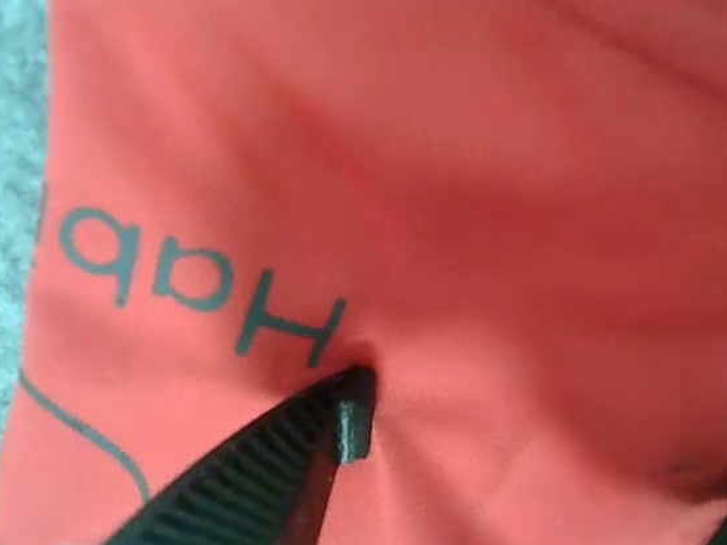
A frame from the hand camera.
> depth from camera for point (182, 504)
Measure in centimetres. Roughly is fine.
9 cm
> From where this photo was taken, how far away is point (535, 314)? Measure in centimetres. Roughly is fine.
11 cm
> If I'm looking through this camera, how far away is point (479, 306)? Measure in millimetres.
111 mm
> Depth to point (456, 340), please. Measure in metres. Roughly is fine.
0.11 m
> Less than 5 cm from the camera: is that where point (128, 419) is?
Nope
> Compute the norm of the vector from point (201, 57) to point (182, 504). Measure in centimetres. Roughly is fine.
7 cm
